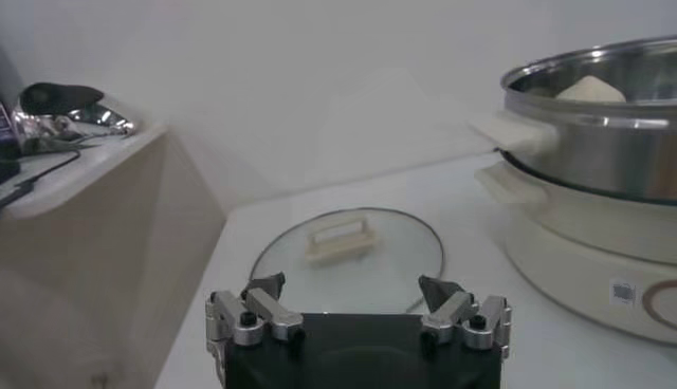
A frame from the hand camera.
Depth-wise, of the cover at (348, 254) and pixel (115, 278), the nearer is the cover at (348, 254).
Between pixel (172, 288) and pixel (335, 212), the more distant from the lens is pixel (172, 288).
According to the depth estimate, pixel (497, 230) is 0.50 meters from the camera.
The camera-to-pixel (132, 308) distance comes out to 0.85 meters.
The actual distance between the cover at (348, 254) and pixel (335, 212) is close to 0.13 meters.
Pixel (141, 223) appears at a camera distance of 0.76 meters.
